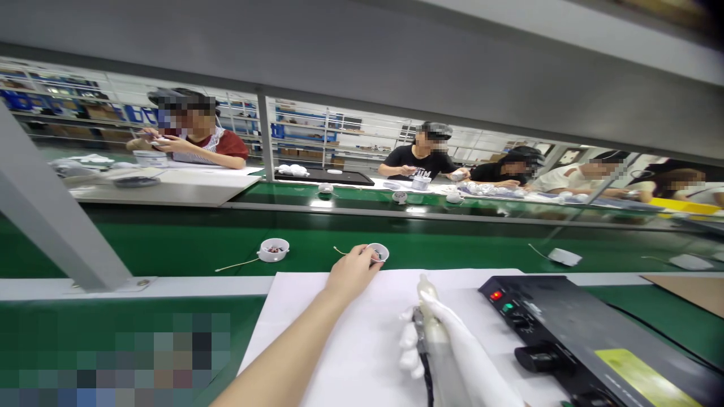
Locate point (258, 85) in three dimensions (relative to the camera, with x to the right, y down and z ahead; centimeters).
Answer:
(-37.2, -56.4, 64.1)

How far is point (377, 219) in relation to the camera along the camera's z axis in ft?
4.042

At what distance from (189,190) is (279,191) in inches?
14.30

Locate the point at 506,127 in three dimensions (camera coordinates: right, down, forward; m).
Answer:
(0.662, -0.460, 0.812)

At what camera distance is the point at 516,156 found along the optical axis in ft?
4.208

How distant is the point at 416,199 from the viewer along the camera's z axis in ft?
3.520

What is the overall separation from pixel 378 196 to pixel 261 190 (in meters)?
0.557

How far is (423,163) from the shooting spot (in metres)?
1.240

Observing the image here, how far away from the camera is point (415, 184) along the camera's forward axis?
1056 mm

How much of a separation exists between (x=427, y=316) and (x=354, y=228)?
3.219ft

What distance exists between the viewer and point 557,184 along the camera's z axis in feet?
5.599

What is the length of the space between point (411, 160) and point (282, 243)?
1.130 m

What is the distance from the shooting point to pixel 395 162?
1244 mm

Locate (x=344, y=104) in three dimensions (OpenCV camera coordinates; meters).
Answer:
(-0.067, -0.527, 0.710)

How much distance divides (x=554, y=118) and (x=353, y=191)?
97.6 centimetres

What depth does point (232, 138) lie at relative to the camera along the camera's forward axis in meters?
1.049

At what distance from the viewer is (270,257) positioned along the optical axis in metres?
0.344
